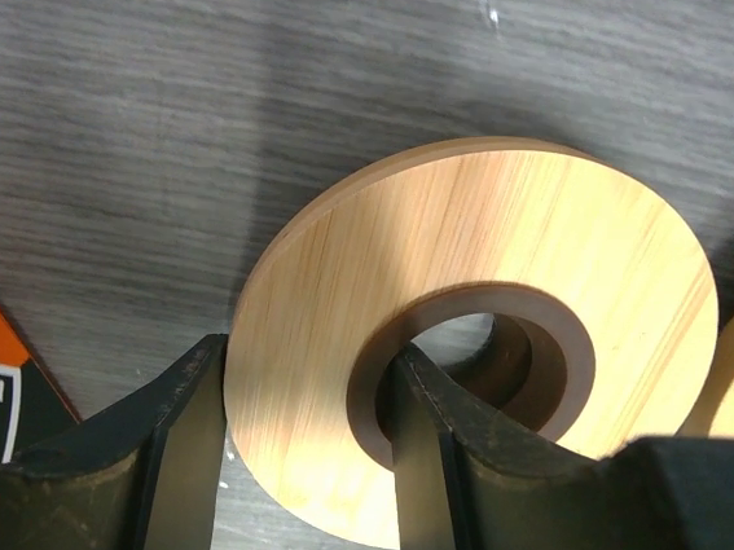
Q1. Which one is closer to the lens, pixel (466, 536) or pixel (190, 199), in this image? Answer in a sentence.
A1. Between pixel (466, 536) and pixel (190, 199), the one closer to the camera is pixel (466, 536).

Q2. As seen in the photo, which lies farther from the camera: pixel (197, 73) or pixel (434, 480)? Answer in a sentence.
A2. Comparing how far pixel (197, 73) and pixel (434, 480) are from the camera, the farther is pixel (197, 73).

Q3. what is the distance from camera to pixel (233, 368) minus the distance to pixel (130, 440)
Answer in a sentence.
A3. Compared with pixel (130, 440), pixel (233, 368) is farther from the lens by 0.051 meters.

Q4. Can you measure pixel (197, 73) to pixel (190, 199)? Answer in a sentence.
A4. Measured point to point, pixel (197, 73) and pixel (190, 199) are 0.031 meters apart.

